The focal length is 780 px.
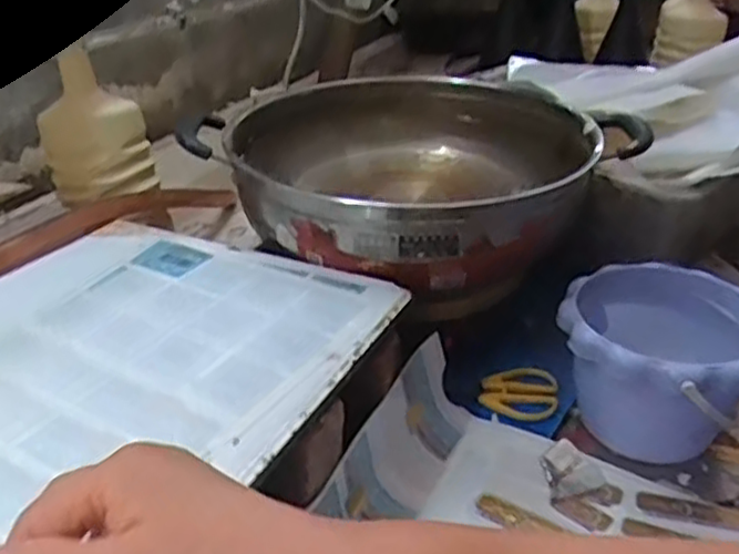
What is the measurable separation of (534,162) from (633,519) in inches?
13.66

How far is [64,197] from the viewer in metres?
0.765

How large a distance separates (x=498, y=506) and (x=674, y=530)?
12.6 cm

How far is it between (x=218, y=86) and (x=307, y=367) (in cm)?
95.3

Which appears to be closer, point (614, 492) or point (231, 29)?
point (614, 492)

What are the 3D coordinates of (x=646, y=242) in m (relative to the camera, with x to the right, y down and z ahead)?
(0.278, -0.035, 0.779)

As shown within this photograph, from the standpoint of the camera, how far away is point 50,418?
475 mm

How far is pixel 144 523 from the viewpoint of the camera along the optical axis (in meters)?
0.261

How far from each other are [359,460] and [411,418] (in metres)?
0.074

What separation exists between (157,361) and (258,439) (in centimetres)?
11.0

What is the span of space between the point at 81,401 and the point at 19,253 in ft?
0.682

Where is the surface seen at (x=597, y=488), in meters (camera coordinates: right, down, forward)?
(0.173, 0.160, 0.589)

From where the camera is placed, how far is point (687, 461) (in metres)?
0.612

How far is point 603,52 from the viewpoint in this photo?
3.819 ft

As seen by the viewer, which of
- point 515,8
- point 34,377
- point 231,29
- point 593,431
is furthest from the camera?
point 231,29

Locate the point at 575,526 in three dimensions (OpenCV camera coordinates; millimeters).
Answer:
(151, 183, 568)

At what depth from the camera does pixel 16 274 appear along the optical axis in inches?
24.54

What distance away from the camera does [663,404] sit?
1.856 feet

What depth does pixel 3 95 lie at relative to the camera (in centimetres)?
95.6

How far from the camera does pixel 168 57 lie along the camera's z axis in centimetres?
119.1

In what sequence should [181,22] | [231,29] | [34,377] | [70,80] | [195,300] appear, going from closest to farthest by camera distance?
[34,377] < [195,300] < [70,80] < [181,22] < [231,29]

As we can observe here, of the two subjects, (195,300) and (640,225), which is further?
(640,225)
